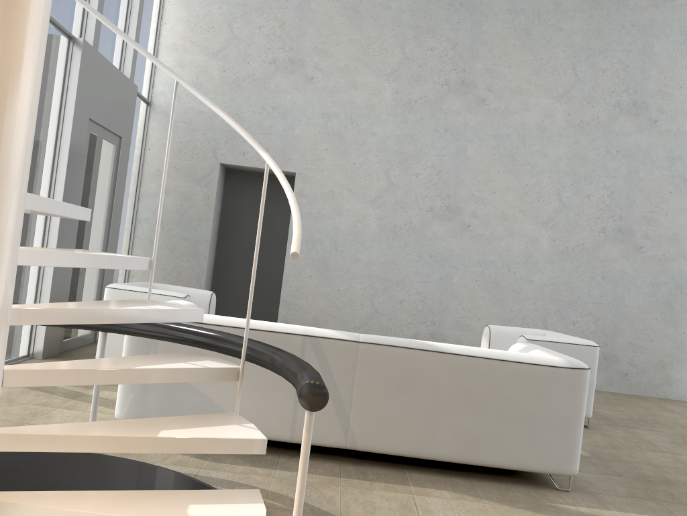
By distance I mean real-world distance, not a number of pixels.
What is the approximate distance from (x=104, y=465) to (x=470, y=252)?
497cm

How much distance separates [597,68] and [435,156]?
7.16 ft

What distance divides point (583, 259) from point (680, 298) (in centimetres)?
123

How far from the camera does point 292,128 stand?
7.00 metres

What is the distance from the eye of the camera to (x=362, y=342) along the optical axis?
3.24 m

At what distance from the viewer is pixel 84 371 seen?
6.94 ft

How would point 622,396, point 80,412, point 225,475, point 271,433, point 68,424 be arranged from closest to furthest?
point 68,424 → point 225,475 → point 271,433 → point 80,412 → point 622,396

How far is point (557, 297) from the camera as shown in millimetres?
6989

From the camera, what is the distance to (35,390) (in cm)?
399

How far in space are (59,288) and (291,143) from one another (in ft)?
10.1

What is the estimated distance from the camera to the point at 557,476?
352 centimetres

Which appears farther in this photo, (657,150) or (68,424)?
(657,150)

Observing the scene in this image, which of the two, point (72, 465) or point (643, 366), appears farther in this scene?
point (643, 366)

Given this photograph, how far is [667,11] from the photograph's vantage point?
7042mm

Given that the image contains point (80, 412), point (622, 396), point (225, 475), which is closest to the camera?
point (225, 475)

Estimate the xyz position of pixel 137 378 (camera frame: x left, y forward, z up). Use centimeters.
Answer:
(78, 224, -45)

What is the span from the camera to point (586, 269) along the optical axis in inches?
276

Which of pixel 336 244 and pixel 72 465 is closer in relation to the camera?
pixel 72 465

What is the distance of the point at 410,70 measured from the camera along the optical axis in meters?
7.02

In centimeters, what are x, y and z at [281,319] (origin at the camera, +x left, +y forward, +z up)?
(73, 697, -72)

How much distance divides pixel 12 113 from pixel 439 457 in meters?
2.58

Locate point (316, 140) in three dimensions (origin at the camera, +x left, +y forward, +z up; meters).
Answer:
(0.32, 7.00, 1.38)

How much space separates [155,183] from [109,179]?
103 cm
